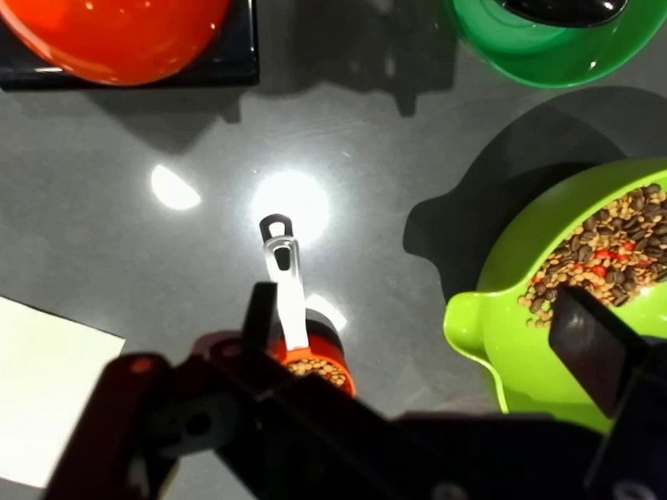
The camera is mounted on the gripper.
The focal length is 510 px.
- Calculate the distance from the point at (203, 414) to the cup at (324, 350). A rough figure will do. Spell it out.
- two hundred eight millimetres
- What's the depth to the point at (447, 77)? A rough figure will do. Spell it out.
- two hundred ninety-three millimetres
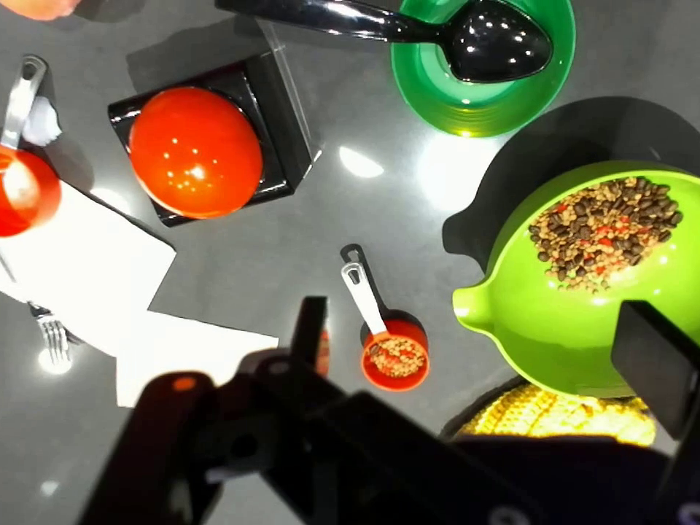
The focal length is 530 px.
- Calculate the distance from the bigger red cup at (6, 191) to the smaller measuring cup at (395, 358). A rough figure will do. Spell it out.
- three hundred seventy-eight millimetres
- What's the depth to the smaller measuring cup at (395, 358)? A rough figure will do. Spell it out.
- four hundred ninety-nine millimetres
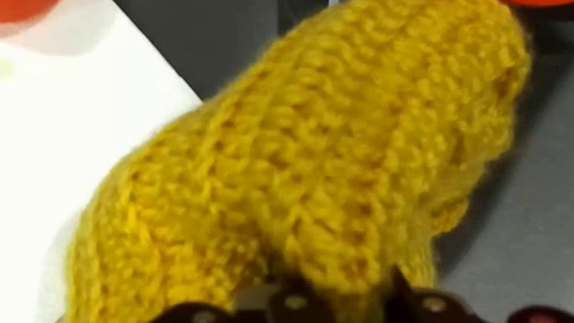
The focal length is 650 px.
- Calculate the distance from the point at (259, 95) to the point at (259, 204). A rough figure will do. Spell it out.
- twenty-nine millimetres
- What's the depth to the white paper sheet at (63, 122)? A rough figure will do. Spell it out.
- two hundred ninety-five millimetres
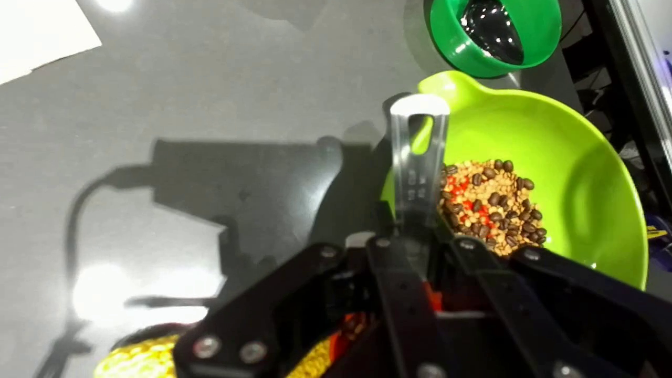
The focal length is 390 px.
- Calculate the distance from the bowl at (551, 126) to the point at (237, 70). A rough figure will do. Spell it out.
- two hundred forty-four millimetres
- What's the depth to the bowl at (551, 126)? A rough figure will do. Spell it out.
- two hundred ninety-two millimetres
